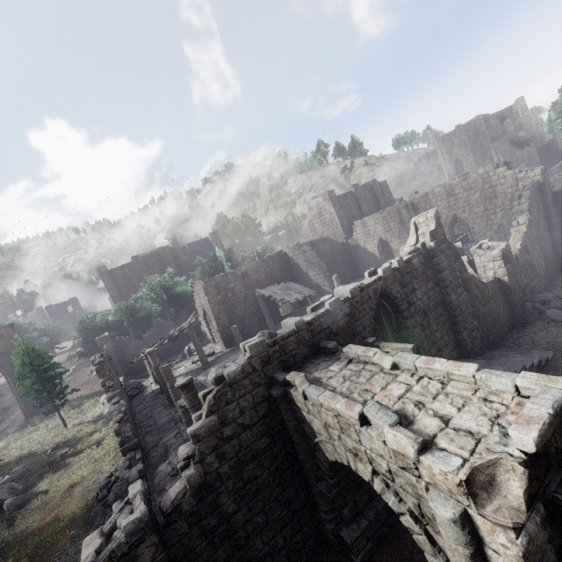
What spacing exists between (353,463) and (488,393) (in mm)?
2850

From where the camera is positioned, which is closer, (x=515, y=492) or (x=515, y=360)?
(x=515, y=492)

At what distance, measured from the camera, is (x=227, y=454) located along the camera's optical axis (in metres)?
6.98

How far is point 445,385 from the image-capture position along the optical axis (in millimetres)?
5059

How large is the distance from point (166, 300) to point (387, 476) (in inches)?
1499

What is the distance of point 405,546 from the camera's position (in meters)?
7.25

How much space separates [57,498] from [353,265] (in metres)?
33.5

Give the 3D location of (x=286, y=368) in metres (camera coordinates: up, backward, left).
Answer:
(-2.52, -8.12, -0.16)

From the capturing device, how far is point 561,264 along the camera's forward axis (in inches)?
813

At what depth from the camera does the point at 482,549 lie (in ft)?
11.7

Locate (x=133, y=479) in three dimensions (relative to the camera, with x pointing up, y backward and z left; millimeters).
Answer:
(-8043, -11414, 5975)

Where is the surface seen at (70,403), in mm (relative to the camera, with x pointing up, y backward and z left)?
(-12308, -28234, 21132)

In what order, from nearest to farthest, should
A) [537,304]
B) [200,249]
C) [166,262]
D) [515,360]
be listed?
[515,360] → [537,304] → [166,262] → [200,249]

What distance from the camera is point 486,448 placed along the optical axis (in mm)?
3629

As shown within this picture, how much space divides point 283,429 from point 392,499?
11.7ft

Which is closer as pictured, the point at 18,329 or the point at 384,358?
the point at 384,358

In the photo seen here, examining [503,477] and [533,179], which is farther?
[533,179]

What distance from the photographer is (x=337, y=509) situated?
7605 millimetres

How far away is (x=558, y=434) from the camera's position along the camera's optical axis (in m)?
3.61

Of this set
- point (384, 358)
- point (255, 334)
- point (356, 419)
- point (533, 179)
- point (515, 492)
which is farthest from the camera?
point (255, 334)

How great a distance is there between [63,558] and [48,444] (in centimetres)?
1438

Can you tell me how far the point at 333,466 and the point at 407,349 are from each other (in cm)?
349

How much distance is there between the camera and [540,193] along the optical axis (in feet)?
66.1
